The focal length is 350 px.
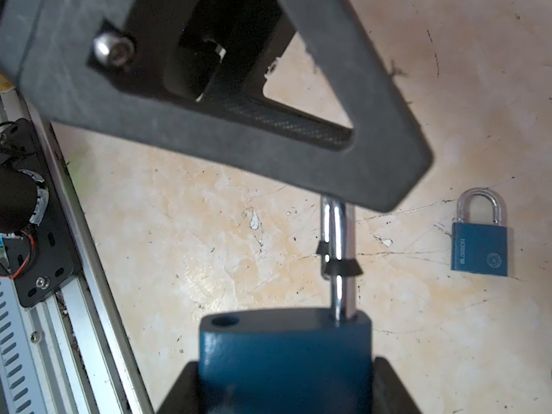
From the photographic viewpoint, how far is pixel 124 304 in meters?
0.349

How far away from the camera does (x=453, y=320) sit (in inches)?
10.82

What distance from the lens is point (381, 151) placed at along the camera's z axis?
70 millimetres

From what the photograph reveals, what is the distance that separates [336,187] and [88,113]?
0.175ft

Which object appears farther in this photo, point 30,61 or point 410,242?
point 410,242

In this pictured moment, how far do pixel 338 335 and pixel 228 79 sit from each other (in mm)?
87

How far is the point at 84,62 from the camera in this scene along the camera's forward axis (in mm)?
69

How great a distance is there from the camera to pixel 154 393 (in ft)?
0.295

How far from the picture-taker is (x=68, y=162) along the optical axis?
0.400 metres

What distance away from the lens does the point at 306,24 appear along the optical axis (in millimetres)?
64

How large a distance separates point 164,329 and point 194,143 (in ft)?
0.977

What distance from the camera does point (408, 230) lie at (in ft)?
0.965

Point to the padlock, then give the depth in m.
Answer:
(287,400), 0.086 m

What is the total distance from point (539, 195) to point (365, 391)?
266 mm

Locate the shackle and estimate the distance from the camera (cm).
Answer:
(336,236), 9.2 cm

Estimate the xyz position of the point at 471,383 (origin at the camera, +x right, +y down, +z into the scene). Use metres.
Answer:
(0.142, 0.119, 0.265)

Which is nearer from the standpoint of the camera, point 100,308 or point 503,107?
point 503,107

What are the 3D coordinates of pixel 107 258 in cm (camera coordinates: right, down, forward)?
(-16.9, 4.8, 36.4)

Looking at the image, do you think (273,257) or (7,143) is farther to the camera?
(7,143)
